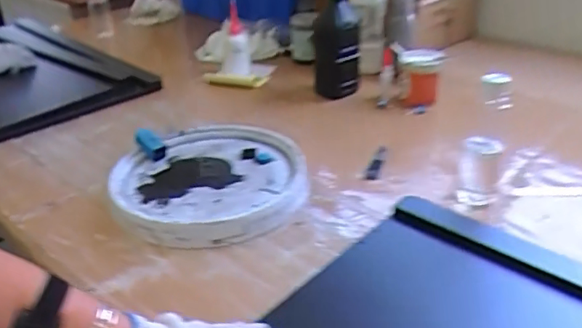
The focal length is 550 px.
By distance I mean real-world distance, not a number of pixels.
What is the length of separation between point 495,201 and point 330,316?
307 mm

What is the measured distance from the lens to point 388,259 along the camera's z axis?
2.322 feet

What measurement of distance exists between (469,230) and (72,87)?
100.4 cm

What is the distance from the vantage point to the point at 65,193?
89.7 cm

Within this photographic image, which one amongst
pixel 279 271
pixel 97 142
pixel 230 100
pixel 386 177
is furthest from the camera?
pixel 230 100

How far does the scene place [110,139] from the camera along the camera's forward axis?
1.087m

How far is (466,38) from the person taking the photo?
1.375m

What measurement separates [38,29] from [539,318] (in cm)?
163.7

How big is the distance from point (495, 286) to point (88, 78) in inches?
41.30

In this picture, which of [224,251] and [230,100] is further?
[230,100]

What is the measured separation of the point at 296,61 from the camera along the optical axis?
4.575 ft

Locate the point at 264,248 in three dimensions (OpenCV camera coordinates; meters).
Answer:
(-0.036, 0.113, 0.738)

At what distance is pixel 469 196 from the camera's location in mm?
823

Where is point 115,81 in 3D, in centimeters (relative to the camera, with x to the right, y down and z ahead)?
(-42.1, -19.6, 131.6)

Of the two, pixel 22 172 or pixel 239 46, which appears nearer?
pixel 22 172

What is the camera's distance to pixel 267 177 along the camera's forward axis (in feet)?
2.850

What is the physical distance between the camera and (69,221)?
0.813m

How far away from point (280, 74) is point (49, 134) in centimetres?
56.7

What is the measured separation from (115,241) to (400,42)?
2.422ft

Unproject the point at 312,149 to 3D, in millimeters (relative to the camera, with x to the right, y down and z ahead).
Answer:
(44, -30, 1145)

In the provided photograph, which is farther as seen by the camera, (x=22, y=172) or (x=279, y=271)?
(x=22, y=172)

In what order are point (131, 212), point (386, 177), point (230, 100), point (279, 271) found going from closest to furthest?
point (279, 271) → point (131, 212) → point (386, 177) → point (230, 100)

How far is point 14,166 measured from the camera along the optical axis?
0.981 m
